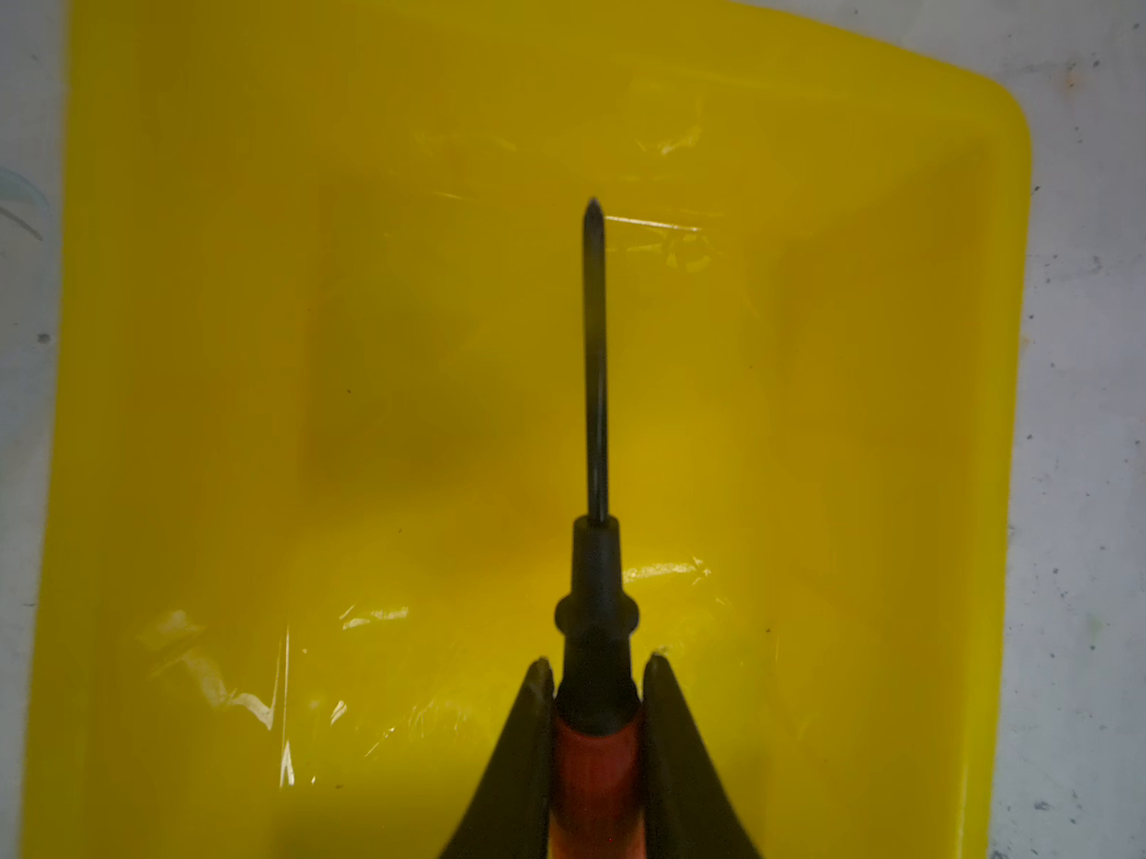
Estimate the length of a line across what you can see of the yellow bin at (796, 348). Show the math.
True size ≈ 18.4 cm
Edges: (57, 421), (1009, 448)
Size in the image = √((1009 − 57)² + (448 − 421)²) = 952 px
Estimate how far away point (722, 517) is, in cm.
17.0
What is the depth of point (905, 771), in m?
0.121
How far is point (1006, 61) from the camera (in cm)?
19.9
